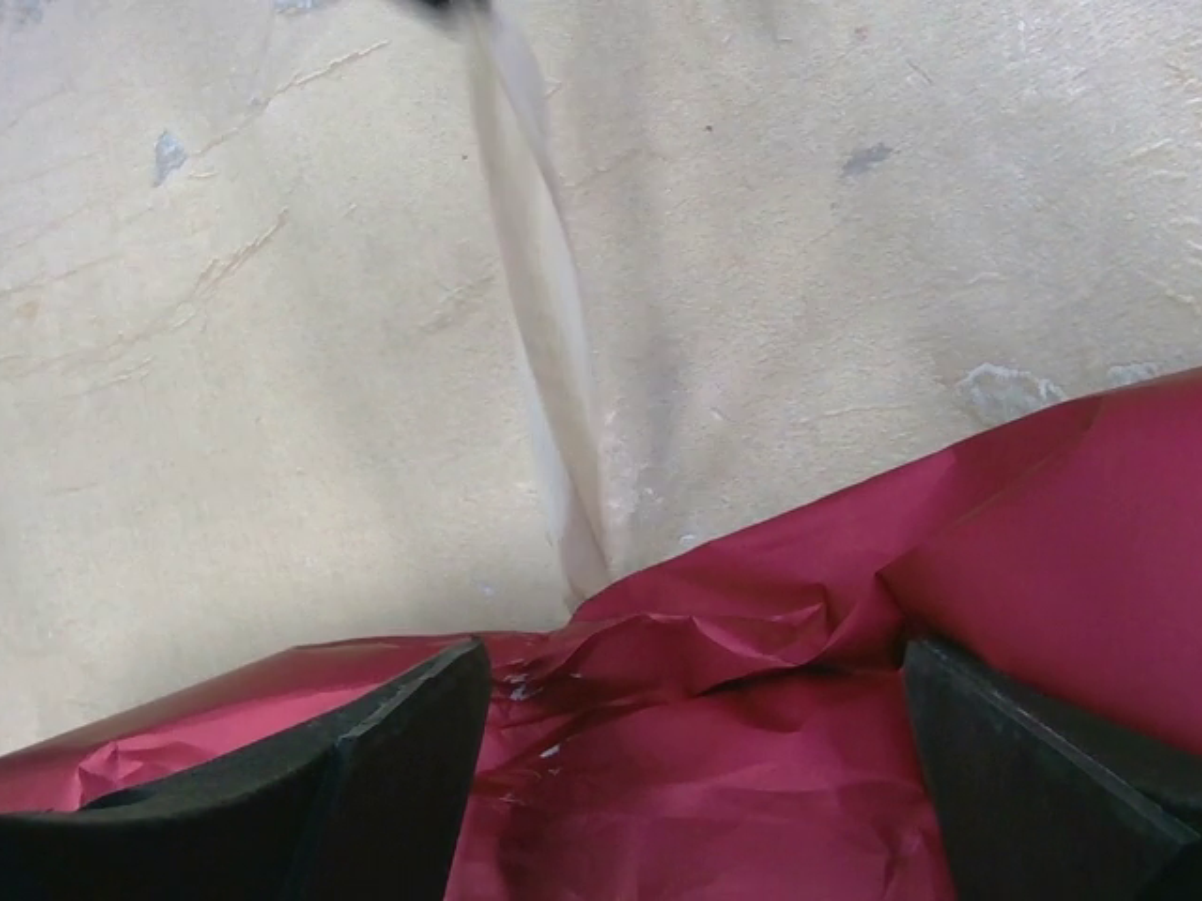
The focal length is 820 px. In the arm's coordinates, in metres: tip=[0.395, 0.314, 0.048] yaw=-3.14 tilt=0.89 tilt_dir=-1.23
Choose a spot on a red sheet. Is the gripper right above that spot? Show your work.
Red sheet: pixel (1195, 545)
Spot straight below the gripper: (711, 655)
Gap right in the picture ≈ 0.079 m
Gap up in the picture ≈ 0.020 m
Picture right, in the arm's axes = (cos(yaw), sin(yaw)) = (cos(-3.14), sin(-3.14)) = (-1.000, -0.002)
Picture up, in the arm's axes = (-sin(yaw), cos(yaw)) = (0.002, -1.000)
Move = gap right * picture right + gap up * picture up = 0.079 * (-1.000, -0.002) + 0.020 * (0.002, -1.000) = (-0.079, -0.020) m
Target = tip + move = (0.395, 0.314) + (-0.079, -0.020) = (0.316, 0.294) m
Length of the move = sqrt((-0.079)^2 + (-0.020)^2) = 0.081 m
Lined up (within 0.02 m)? 0.081 >= 0.02, so no
